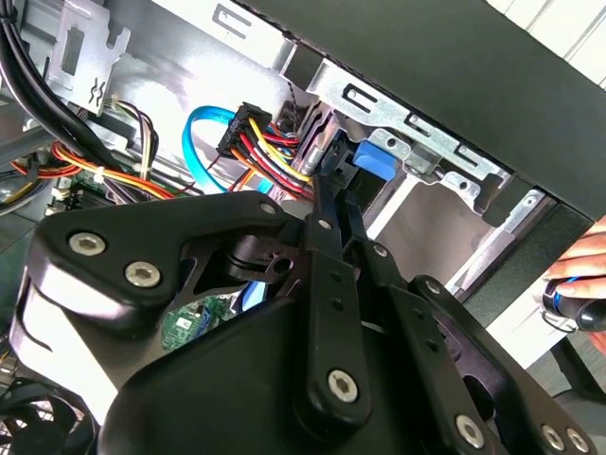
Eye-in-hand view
**I need to know if the surface at (496, 329) is closer than 190 mm to the camera. Answer yes or no.**
No

**Find out if the surface at (41, 207) is farther than 130 mm from the camera
Answer yes or no.**
Yes

**distance the surface at (496, 329) and the surface at (116, 173)**
Roughly 393 mm in a straight line.

**I want to know how far the surface at (19, 193) is from the surface at (527, 159).**
Looks like 347 mm.

**How far does the surface at (116, 173) lie from the point of view of this shot?**
209 mm or so.

**What's the as-the-crow-flies distance from the surface at (354, 319) to the surface at (41, 207)?**
It comes to 340 mm.

